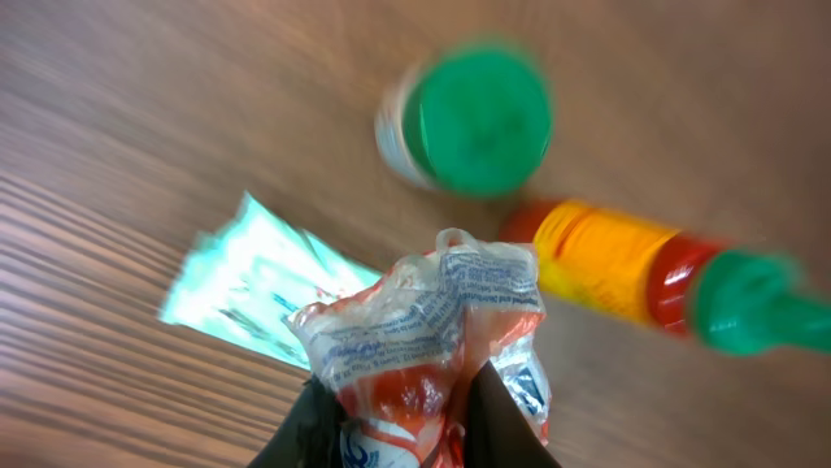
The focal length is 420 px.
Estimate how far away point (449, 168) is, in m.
0.185
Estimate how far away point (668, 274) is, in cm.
17.6
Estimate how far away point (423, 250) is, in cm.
27.6
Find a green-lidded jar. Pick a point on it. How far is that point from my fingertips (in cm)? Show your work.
Where the fingertips would meet: at (412, 384), depth ≈ 9.5 cm
Green-lidded jar: at (465, 116), depth ≈ 18.3 cm
Forward = object depth − fingertip depth = 18.3 − 9.5 = 8.8 cm
Right of the fingertips ≈ 2.2 cm
Down from the fingertips ≈ -8.5 cm
Straight-line distance = √(forward² + right² + down²) = √(8.8² + 2.2² + (-8.5)²) = 12.4 cm
